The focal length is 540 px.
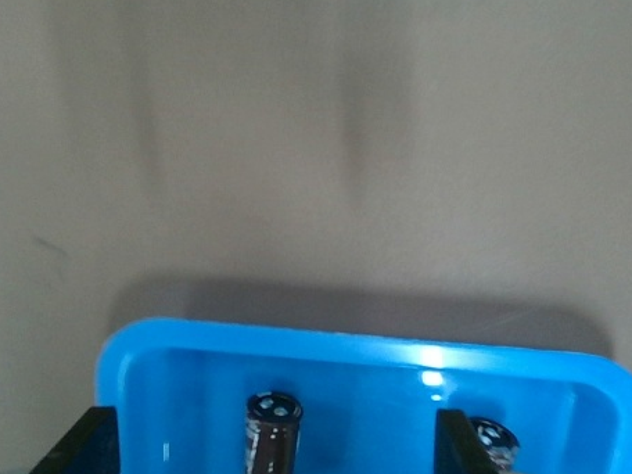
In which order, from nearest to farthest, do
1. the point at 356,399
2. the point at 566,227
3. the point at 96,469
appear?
the point at 96,469 → the point at 566,227 → the point at 356,399

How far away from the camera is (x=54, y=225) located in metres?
0.272

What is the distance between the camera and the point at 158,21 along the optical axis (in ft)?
0.802

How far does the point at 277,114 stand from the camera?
0.252 m

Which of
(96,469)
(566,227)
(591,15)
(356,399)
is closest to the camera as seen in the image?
(96,469)

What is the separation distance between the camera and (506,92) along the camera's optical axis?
0.244 m

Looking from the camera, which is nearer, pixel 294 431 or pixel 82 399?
pixel 294 431

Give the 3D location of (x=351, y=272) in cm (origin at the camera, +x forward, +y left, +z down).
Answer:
(27.0, -1.8, 1.8)

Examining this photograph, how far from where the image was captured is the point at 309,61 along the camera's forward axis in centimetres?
24.5

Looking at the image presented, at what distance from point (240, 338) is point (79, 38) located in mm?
159

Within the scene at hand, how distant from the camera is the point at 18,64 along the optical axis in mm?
253

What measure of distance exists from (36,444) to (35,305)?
8.7cm

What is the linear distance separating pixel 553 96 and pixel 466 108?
3.9 centimetres

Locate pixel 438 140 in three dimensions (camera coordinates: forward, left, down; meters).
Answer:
(0.251, -0.057, -0.045)

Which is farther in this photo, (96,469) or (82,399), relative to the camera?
(82,399)

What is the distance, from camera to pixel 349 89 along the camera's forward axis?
24.7cm

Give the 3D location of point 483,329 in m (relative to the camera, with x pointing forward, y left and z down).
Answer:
(0.274, -0.085, 0.047)

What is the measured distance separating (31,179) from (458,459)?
0.240 m

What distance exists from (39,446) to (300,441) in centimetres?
15.2

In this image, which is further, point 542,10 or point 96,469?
point 542,10

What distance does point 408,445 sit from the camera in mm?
290

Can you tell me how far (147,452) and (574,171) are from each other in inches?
10.28

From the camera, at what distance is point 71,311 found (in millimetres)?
284
